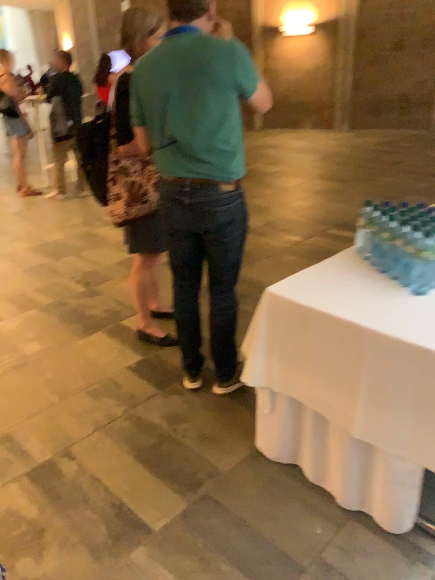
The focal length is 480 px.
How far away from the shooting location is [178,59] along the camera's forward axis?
5.77 feet

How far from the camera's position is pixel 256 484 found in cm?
182

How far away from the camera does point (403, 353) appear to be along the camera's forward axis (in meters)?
1.36

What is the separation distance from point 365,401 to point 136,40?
195 centimetres

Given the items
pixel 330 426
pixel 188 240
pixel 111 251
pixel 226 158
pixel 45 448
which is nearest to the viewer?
pixel 330 426

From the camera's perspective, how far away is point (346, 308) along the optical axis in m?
1.52

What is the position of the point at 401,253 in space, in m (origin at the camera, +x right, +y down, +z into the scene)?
(0.67, -0.11, 1.75)

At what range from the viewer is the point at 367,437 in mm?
1551

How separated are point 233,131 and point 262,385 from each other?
0.97m

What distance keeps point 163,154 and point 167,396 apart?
1130 millimetres

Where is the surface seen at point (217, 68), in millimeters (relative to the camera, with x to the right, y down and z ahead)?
(3, -765, 1712)

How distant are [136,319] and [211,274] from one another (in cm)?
102

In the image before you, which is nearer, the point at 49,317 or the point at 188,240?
the point at 188,240

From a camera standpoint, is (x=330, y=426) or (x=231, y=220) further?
(x=231, y=220)

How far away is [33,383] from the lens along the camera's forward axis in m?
2.44

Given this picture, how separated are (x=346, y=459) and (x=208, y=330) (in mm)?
856

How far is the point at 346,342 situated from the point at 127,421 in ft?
3.72

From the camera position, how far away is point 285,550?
1565 millimetres

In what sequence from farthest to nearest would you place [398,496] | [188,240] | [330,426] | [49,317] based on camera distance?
[49,317] → [188,240] → [330,426] → [398,496]

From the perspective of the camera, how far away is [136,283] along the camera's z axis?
11.4 ft

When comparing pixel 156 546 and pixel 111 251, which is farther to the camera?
pixel 111 251

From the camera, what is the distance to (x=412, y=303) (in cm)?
152

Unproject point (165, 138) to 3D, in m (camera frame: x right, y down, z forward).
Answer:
(-0.21, -0.61, 2.03)
